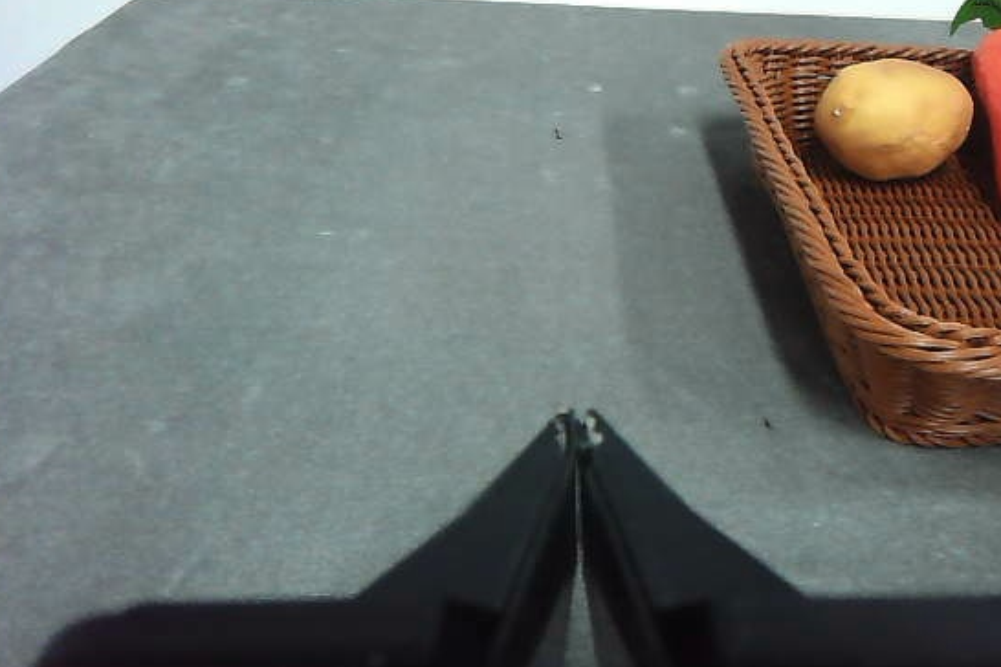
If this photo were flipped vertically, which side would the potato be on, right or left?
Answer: right
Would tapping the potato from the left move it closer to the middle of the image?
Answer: no
